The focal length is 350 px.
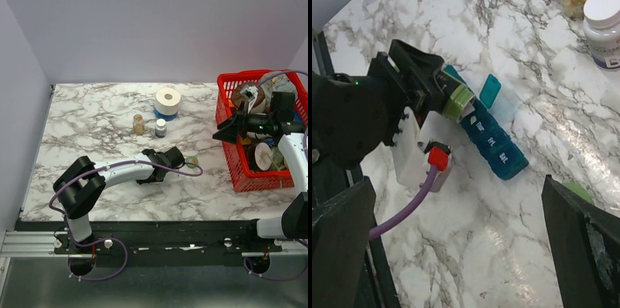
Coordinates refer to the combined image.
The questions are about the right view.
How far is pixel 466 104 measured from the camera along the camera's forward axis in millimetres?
423

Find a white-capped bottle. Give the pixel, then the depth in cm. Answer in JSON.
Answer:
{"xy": [608, 28], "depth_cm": 34.6}

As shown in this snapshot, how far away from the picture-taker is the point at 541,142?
0.418 m

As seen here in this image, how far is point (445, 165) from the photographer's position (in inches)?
12.58

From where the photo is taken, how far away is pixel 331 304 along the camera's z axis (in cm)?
10.4

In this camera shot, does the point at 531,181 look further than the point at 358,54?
No

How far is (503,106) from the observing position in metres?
0.463

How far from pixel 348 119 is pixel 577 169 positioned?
249 millimetres

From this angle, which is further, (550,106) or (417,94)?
(550,106)

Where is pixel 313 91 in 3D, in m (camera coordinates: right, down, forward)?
(-0.110, -0.045, 0.248)

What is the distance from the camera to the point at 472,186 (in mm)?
444

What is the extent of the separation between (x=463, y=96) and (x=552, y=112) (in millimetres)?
111

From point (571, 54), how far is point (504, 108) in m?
0.109

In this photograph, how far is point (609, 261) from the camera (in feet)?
0.261

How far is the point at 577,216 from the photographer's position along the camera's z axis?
102 mm

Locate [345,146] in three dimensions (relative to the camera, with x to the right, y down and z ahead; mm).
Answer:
(-94, -6, 270)

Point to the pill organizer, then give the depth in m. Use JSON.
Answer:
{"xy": [492, 143], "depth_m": 0.422}

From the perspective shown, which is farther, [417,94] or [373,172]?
[373,172]

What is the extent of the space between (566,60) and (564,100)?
58 millimetres
